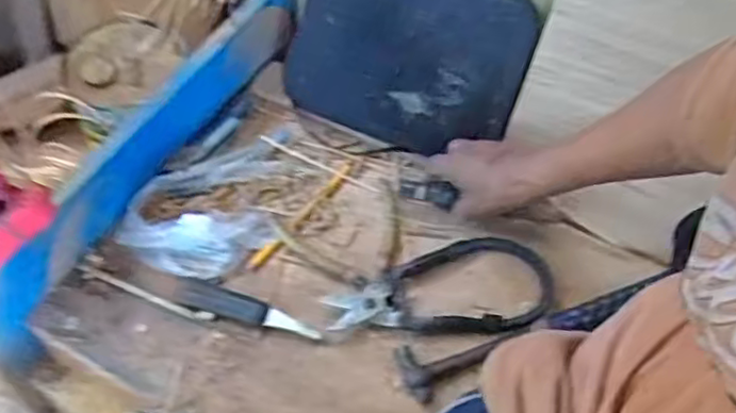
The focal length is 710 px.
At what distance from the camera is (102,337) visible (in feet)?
2.049

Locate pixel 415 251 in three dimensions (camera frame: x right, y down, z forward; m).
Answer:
(0.046, 0.045, 0.712)

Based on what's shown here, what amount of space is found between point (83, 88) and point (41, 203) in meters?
0.388

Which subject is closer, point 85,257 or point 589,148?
point 589,148

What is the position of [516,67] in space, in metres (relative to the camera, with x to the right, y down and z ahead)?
(0.141, -0.134, 0.693)

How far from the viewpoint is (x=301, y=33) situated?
2.351ft

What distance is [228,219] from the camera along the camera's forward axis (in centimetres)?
68.1

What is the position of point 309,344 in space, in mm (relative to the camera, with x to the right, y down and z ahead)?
(-54, 123, 636)

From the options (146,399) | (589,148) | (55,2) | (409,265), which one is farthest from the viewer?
(55,2)

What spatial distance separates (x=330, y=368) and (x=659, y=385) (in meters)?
0.310

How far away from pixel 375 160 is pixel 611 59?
25.7cm

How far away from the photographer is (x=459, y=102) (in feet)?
2.357

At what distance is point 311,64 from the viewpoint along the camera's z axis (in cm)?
72.8

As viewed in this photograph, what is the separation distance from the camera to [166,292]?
65.2cm

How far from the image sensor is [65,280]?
0.652 meters

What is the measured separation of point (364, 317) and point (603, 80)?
31.1cm

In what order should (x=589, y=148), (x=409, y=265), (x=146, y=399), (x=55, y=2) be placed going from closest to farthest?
(x=589, y=148) → (x=146, y=399) → (x=409, y=265) → (x=55, y=2)

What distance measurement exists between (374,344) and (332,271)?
81mm

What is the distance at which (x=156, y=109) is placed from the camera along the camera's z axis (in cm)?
68.1

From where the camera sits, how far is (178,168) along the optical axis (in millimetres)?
714

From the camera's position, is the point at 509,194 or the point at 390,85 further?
the point at 390,85

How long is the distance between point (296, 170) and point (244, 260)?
0.397 ft

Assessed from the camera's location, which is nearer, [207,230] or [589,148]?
[589,148]
